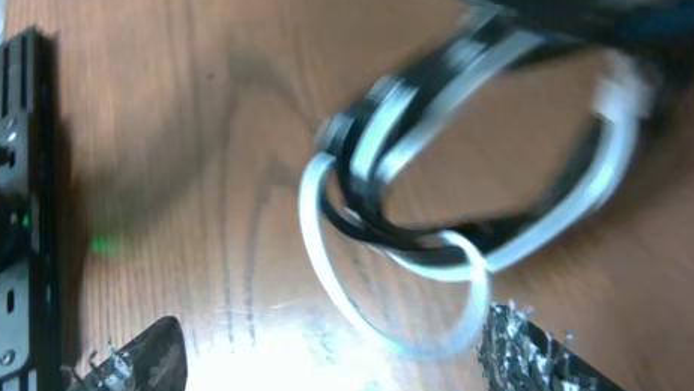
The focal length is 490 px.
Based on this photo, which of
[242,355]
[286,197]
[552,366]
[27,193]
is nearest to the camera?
[552,366]

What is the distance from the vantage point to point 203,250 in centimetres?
30.0

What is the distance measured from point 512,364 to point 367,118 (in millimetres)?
75

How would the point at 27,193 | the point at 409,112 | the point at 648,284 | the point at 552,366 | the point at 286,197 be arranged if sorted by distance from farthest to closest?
1. the point at 27,193
2. the point at 286,197
3. the point at 648,284
4. the point at 409,112
5. the point at 552,366

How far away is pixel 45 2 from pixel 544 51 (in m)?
0.52

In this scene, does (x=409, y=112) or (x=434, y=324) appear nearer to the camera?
(x=409, y=112)

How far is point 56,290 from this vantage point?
1.036 feet

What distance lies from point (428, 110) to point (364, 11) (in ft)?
0.75

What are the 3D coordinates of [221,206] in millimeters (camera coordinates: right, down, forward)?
(-80, 7, 308)

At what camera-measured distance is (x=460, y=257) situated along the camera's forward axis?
19.0 centimetres

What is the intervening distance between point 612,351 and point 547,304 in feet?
0.10

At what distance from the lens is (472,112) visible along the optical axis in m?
0.28

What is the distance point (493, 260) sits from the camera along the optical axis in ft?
0.64

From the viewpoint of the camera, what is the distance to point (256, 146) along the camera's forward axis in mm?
317

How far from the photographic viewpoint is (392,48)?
1.023ft

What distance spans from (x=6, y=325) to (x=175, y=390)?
0.26 m

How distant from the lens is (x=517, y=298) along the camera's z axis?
237mm

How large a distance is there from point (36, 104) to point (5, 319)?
17.9 cm

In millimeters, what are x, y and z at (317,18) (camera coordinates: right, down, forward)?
(-21, -124, 341)

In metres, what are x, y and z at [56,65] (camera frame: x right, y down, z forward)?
(-0.258, -0.115, 0.415)

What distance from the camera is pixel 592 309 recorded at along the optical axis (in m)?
0.23

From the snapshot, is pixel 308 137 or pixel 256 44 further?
pixel 256 44

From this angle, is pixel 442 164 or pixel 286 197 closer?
pixel 442 164
